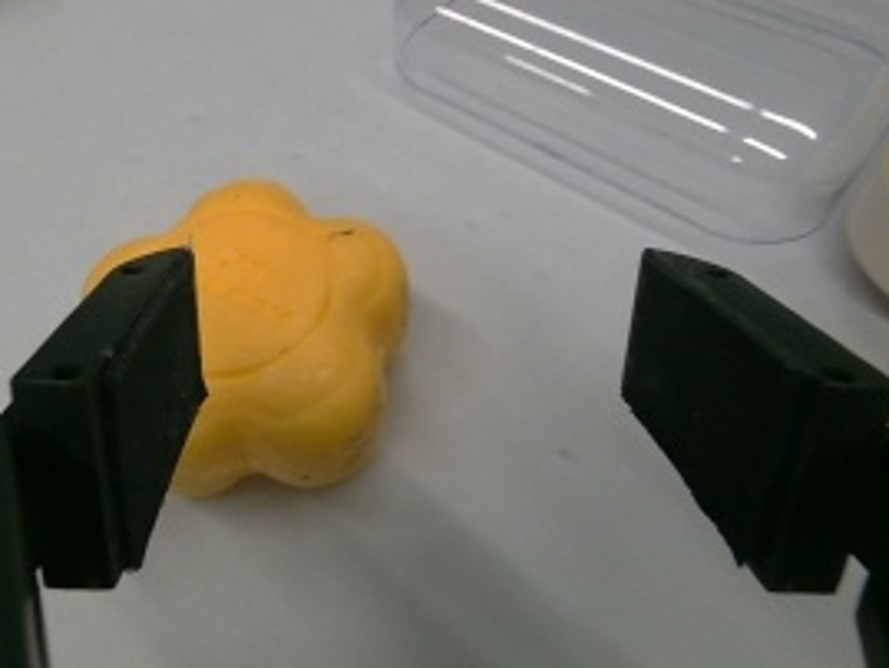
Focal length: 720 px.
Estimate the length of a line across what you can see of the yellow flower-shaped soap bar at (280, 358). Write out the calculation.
Actual size ~ 6.3 cm
Edge pixels: (208, 194), (335, 481)
Size in the image = sqrt((335 - 208)**2 + (481 - 194)**2) = 314 px
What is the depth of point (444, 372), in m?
0.156
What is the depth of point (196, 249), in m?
0.137
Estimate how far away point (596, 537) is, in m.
0.133
